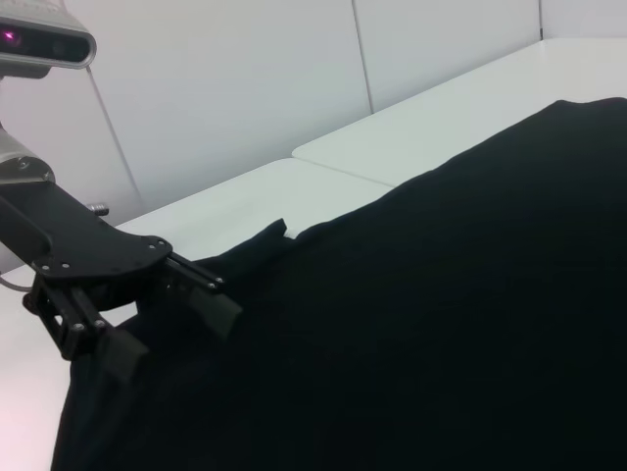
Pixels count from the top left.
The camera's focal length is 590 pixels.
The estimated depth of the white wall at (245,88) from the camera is 87 cm.
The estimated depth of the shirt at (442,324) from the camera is 42 cm.
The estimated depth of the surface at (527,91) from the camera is 88 cm.
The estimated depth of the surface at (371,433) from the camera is 35 cm.
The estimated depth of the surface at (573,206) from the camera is 53 cm.
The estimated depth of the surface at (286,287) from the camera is 52 cm.
